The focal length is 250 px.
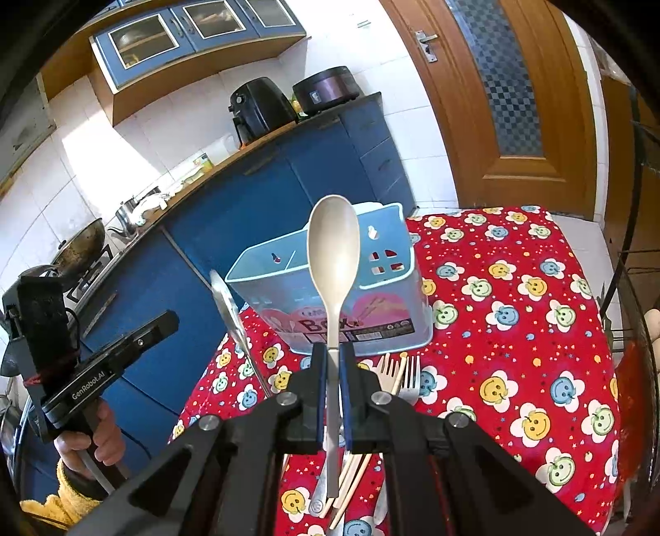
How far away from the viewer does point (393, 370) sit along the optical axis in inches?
10.12

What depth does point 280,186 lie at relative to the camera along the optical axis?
31.34 inches

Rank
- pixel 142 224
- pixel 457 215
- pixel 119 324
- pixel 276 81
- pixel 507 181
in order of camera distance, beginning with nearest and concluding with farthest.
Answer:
1. pixel 457 215
2. pixel 119 324
3. pixel 142 224
4. pixel 507 181
5. pixel 276 81

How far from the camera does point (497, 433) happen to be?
0.156 metres

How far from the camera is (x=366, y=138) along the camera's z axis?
108.6cm

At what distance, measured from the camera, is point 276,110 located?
87.9 centimetres

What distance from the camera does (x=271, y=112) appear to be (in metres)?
0.868

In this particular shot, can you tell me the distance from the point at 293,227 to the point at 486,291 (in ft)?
2.331

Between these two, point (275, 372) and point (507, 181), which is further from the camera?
point (507, 181)

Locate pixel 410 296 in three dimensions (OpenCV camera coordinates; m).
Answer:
(0.071, 0.009, 0.216)

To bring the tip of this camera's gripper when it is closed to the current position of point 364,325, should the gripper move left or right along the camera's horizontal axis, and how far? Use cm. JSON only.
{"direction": "right", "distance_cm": 3.3}

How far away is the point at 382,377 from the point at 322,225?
180 millimetres

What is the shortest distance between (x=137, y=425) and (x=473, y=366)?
0.850 meters

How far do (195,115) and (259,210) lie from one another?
776 mm

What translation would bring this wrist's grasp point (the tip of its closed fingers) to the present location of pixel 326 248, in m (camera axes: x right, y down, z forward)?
(-0.004, -0.057, 0.004)

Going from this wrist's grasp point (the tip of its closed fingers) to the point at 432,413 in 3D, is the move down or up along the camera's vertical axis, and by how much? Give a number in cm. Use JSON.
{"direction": "down", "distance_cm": 8.3}

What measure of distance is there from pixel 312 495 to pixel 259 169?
0.819 m

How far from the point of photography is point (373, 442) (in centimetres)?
6.7

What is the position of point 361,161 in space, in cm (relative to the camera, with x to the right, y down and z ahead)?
(14.7, -59.2, 108.1)

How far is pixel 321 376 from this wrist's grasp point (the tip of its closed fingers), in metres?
0.035

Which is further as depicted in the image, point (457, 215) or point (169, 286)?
point (169, 286)

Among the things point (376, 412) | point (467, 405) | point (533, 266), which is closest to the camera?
point (376, 412)

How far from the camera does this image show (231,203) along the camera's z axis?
26.72 inches

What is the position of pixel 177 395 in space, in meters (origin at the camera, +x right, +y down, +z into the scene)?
(-0.469, 0.333, 0.617)

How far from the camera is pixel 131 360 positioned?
0.139m

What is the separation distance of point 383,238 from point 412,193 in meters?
1.434

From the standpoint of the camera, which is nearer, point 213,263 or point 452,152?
point 213,263
